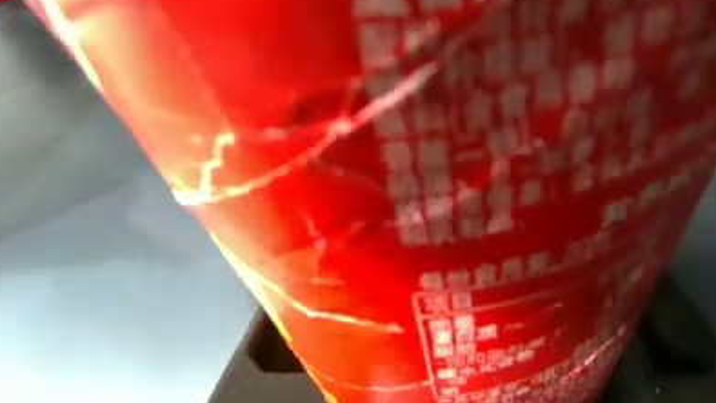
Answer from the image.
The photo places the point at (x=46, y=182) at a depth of 0.250 meters.
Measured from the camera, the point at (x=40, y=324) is 0.218 meters away.
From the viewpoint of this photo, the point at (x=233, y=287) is 0.212 meters away.
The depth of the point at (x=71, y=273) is 0.227 meters.
